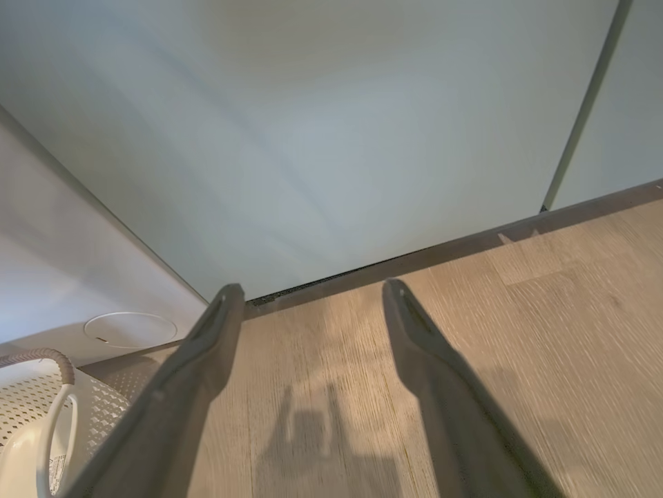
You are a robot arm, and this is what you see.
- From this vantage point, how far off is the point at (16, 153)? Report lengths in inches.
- It's about 8.4 inches away.
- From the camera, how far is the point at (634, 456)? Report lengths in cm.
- The point at (634, 456) sits about 33.2 centimetres away.
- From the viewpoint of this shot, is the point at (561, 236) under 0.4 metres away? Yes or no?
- no
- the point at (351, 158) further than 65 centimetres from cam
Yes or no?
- no
